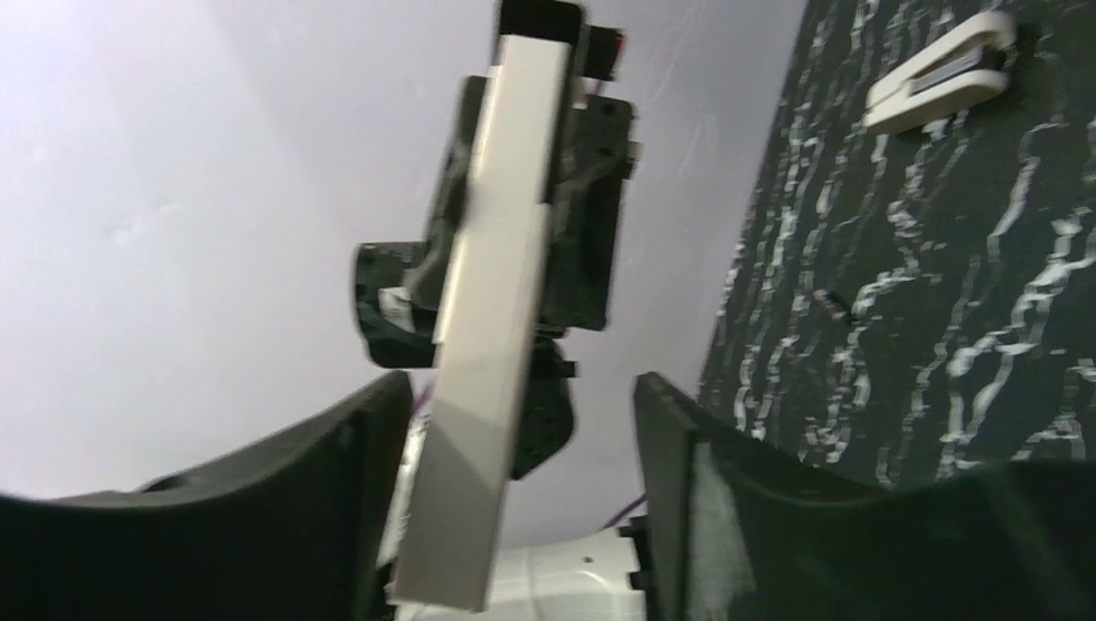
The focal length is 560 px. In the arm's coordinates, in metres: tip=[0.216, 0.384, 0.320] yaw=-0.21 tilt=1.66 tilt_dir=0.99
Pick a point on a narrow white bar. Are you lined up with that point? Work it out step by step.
Narrow white bar: at (500, 245)
Where the gripper would land if lowered straight down: (522, 383)
Gap right in the image ≈ 0.032 m (as if seen from straight overhead; perspective puts the point's pixel left of the landing spot)
Gap up in the image ≈ 0.012 m
Image right, in the arm's axes = (cos(yaw), sin(yaw)) = (cos(-0.21), sin(-0.21)) = (0.978, -0.208)
Image up, in the arm's axes = (-sin(yaw), cos(yaw)) = (0.208, 0.978)
Move = gap right × image right + gap up × image up = 0.032 × (0.978, -0.208) + 0.012 × (0.208, 0.978) = (0.034, 0.005) m
Target = tip + move = (0.216, 0.384) + (0.034, 0.005) = (0.250, 0.389) m
Distance to move = √(0.034² + 0.005²) = 0.034 m
Lined up (within 0.02 m)? 0.034 ≥ 0.02, so no
